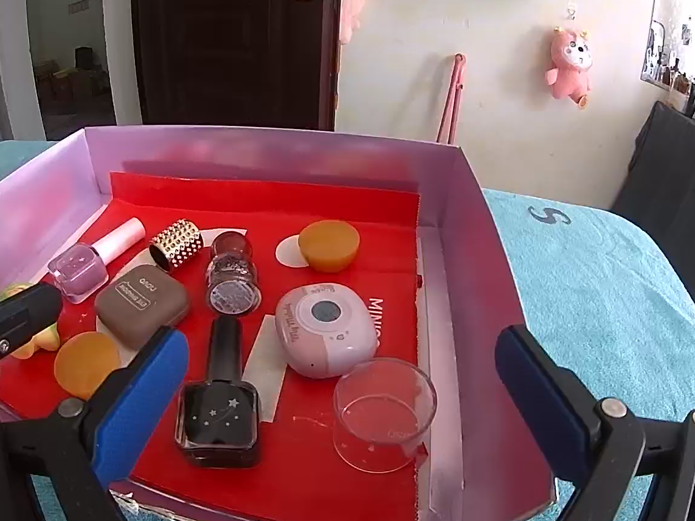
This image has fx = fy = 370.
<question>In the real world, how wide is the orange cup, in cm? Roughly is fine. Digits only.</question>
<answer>4</answer>
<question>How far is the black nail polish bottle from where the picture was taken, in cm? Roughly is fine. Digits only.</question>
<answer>13</answer>
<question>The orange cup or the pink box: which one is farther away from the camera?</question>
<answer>orange cup</answer>
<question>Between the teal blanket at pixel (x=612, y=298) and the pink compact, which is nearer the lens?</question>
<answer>pink compact</answer>
